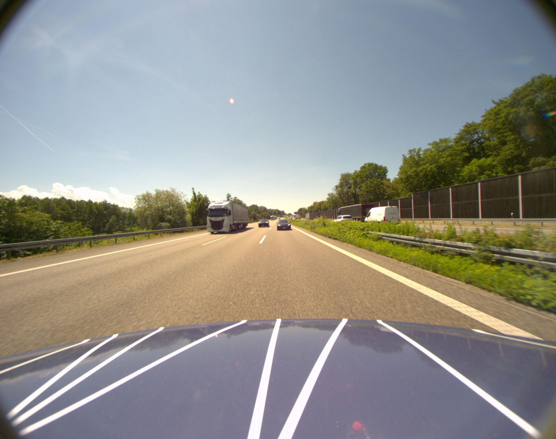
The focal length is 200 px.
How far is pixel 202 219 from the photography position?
39701 mm

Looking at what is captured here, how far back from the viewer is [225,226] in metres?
23.0

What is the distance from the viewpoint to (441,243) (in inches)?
254

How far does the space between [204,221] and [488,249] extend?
125ft

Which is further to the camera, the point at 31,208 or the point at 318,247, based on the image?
the point at 31,208

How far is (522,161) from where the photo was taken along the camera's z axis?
28.3m

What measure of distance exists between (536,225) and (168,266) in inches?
1251

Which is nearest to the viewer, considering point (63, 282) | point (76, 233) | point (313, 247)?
point (63, 282)

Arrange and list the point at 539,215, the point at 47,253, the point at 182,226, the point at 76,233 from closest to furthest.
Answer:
the point at 47,253, the point at 76,233, the point at 539,215, the point at 182,226

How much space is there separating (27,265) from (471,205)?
132ft

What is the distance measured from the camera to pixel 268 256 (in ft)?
28.3

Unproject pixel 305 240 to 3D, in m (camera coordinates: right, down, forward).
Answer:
(1.90, 1.37, 13.97)

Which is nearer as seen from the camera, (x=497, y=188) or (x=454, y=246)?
(x=454, y=246)

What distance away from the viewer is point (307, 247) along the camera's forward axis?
11.0m

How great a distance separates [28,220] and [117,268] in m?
9.92

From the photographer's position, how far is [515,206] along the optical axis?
20856 mm

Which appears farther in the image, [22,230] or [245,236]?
[245,236]

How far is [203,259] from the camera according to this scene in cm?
833

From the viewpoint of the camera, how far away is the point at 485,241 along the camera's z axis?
201 inches

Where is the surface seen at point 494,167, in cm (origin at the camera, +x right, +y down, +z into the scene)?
(2883, -727, 2608)

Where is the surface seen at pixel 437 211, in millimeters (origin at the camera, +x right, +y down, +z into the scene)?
(25237, -1597, 31087)

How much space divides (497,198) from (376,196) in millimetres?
29384

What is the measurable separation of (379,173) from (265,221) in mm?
63282
